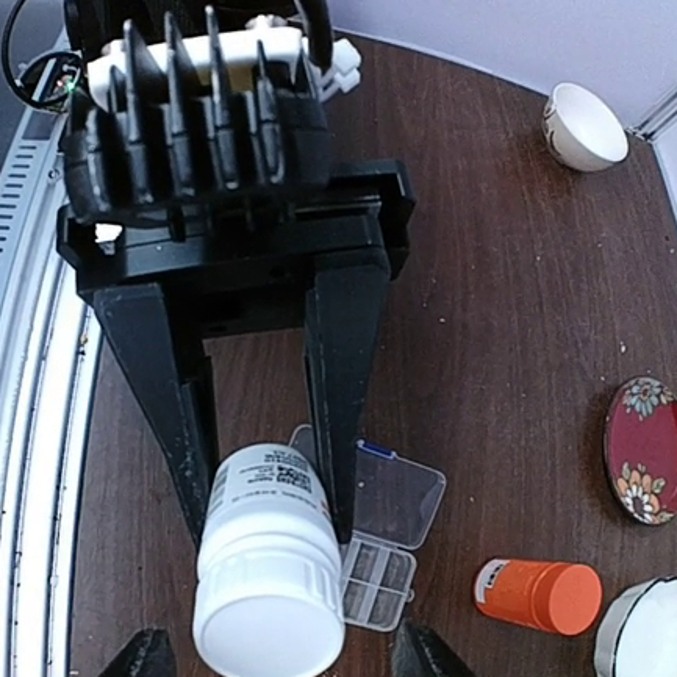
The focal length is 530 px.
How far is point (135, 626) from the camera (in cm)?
35.2
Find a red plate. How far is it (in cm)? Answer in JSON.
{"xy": [649, 433], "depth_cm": 47.2}
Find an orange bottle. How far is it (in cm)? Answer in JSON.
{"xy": [555, 598], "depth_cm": 30.4}
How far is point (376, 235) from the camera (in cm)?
13.0
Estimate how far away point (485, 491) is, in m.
0.43
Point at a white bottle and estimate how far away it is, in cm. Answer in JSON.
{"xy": [266, 621], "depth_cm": 9.0}
